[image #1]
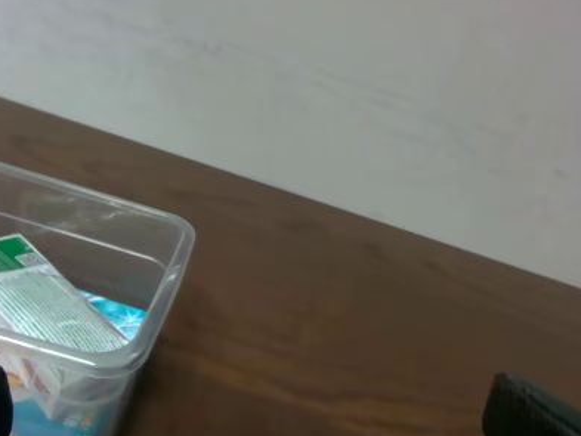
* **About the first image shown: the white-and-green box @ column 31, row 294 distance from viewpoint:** 24.0 cm
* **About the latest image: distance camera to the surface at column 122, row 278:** 30.4 cm
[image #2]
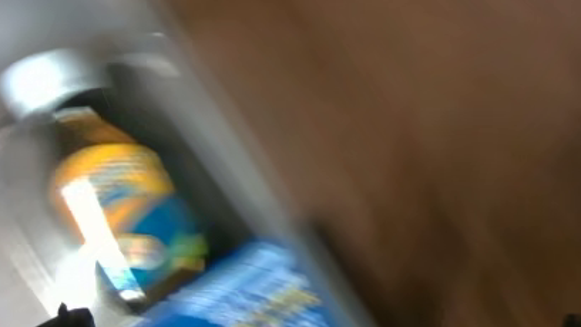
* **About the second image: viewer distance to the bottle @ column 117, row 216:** 19.2 cm
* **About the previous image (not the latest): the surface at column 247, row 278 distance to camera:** 42.7 cm
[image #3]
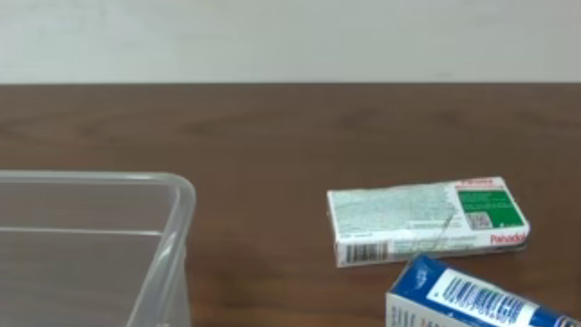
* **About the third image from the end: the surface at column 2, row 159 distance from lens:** 46.3 cm
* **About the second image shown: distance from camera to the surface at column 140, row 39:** 23.2 cm
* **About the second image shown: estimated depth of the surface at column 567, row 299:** 21.0 cm
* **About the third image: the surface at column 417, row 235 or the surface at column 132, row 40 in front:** the surface at column 417, row 235
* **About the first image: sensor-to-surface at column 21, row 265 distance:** 25.7 cm
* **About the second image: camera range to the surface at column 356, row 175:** 22.1 cm
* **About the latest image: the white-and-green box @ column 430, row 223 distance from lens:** 36.4 cm
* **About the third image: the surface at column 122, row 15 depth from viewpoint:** 57.5 cm
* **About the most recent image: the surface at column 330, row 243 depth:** 38.7 cm
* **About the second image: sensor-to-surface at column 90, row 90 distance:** 21.3 cm
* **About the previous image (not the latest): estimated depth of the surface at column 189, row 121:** 22.7 cm
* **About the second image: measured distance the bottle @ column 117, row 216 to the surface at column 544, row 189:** 19.4 cm
